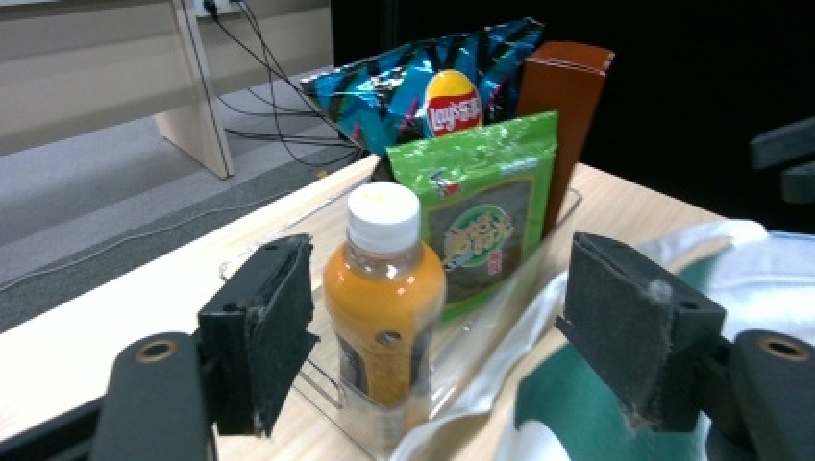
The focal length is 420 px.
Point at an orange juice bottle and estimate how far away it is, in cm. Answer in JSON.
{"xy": [383, 289], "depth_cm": 18.3}
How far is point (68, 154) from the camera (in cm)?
172.9
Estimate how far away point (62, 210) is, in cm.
144.7
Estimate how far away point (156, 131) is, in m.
1.915
